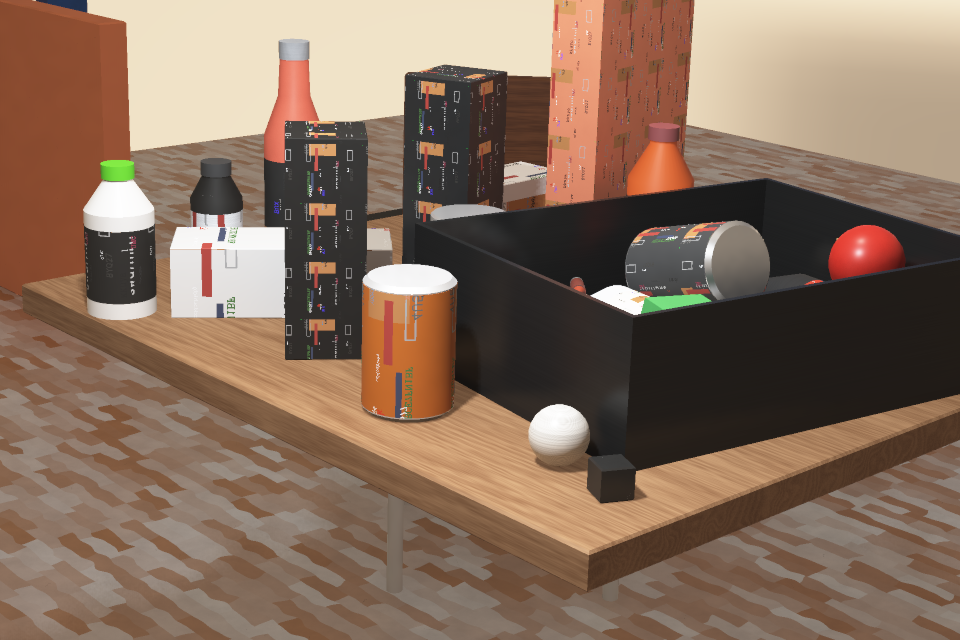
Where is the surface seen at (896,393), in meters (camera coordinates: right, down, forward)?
(0.340, 0.060, 1.384)

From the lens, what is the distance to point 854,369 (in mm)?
1348

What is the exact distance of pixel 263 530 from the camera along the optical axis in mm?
3209

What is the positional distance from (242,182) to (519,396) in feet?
15.442

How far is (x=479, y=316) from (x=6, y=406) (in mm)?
2640

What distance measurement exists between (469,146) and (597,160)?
143mm

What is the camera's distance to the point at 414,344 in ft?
4.276

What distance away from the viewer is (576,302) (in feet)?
4.134

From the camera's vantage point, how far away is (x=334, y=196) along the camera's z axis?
1.420m

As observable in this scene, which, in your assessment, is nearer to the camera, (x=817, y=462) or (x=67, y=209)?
(x=817, y=462)

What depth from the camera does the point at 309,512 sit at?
329.4cm

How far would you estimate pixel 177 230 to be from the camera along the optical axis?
1.601m

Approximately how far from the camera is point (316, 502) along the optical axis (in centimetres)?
334.0

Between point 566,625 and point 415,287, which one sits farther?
point 566,625

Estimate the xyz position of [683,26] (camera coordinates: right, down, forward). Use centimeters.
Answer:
(21.0, -30.2, 174.9)

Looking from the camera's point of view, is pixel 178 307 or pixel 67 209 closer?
pixel 178 307

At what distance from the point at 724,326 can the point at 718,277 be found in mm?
141

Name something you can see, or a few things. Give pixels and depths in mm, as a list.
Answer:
- bottle (120,247): 1531 mm
- can (408,342): 1302 mm
